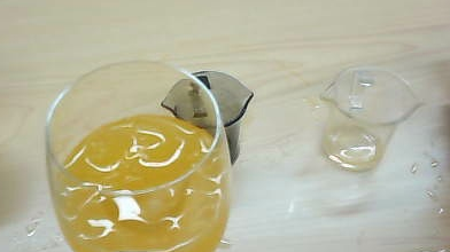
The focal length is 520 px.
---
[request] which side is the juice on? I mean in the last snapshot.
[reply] left
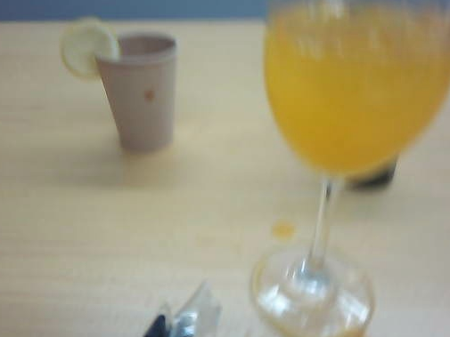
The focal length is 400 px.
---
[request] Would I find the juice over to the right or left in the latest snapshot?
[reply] right
